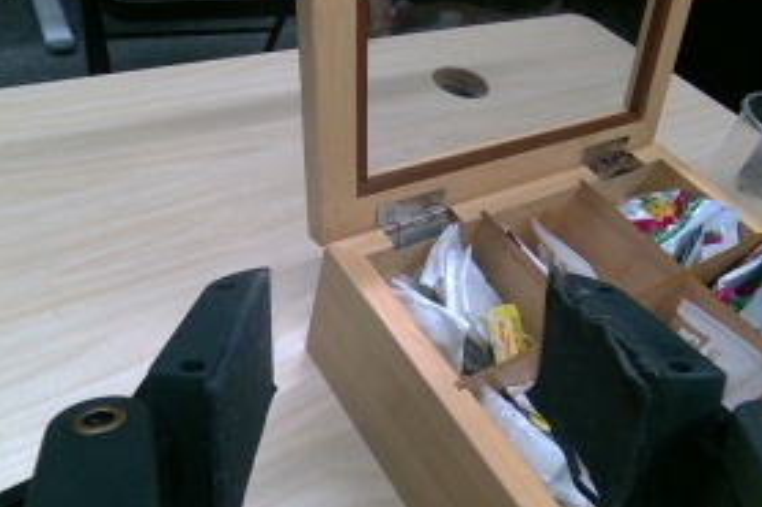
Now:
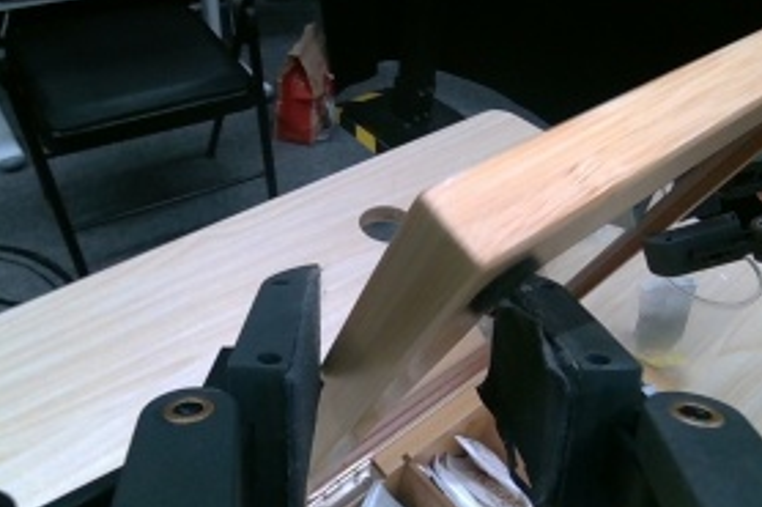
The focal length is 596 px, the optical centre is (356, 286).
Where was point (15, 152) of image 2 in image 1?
[66, 35]
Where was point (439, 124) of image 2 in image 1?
hidden
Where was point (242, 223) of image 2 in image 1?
hidden
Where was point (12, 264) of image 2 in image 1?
hidden
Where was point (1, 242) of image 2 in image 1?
hidden
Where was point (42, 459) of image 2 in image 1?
[99, 199]
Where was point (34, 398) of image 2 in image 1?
[96, 151]
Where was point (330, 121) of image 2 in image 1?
hidden
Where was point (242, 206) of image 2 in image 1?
hidden
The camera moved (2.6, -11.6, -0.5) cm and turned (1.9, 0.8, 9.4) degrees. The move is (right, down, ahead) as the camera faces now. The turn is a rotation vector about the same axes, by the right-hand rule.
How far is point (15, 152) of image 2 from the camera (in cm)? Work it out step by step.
In image 1: (66, 35)
Lens distortion: small
Corrected for the turn = (66, 35) rotated by (-1.9, -0.8, -9.4) degrees = (24, 107)
Shift in y = 107 − 152 = -45 px
Pixels from centre = 107 − 286 = -179 px
Depth = (focal length × move down − pixels from centre × move ahead) / shift = (596 × (-11.6) − (-179) × (-0.5)) / (-45) = (-6913.6 − 89.5) / (-45) = -7003.1 / (-45) = 155.6 cm
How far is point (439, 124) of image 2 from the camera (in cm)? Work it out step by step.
In image 1: hidden, so can't triangulate
Estimated depth ≈ 168.8 cm
